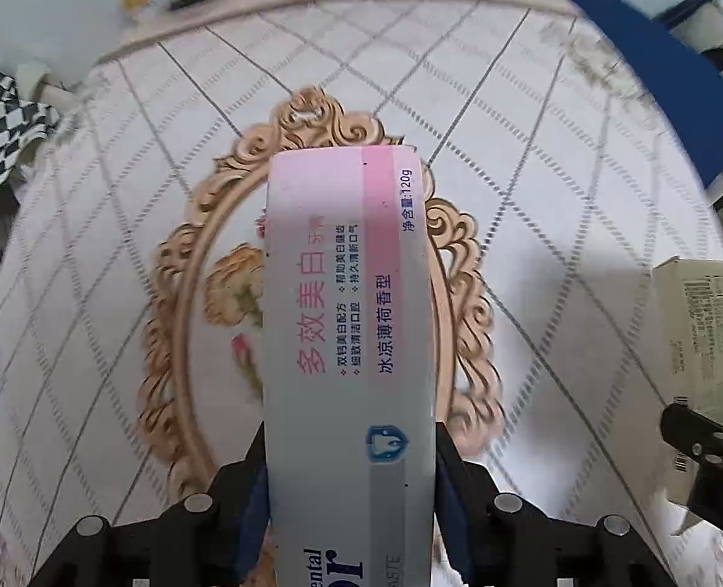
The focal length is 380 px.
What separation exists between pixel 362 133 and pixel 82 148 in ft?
0.971

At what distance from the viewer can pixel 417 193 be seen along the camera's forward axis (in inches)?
3.96

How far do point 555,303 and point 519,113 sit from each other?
0.167 metres

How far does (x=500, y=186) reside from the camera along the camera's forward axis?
24.4 cm

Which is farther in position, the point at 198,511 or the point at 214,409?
the point at 214,409

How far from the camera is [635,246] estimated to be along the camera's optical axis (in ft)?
0.735

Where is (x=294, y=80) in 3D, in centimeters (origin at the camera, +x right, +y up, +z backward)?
(-5.8, 19.1, -29.6)

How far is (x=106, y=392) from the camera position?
206 mm

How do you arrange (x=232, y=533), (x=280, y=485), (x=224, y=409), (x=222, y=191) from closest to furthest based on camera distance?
1. (x=232, y=533)
2. (x=280, y=485)
3. (x=224, y=409)
4. (x=222, y=191)

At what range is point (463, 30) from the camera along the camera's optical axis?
1.056ft

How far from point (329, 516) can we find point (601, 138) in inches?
13.44

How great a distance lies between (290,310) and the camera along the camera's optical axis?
0.095 m

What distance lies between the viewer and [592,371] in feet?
0.643

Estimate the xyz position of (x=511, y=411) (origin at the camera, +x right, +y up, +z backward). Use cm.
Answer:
(8.4, -6.4, -19.2)

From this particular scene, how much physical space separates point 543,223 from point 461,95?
133 mm

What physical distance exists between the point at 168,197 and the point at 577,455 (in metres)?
0.330

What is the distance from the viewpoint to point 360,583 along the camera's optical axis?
0.079 meters

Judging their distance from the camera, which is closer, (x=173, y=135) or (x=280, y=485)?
(x=280, y=485)

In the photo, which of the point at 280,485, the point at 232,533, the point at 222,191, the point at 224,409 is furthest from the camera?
the point at 222,191

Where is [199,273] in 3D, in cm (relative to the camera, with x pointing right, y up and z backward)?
(-10.5, 1.5, -23.2)

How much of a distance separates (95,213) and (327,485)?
11.99 inches

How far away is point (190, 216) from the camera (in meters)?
0.249

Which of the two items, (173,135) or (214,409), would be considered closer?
(214,409)
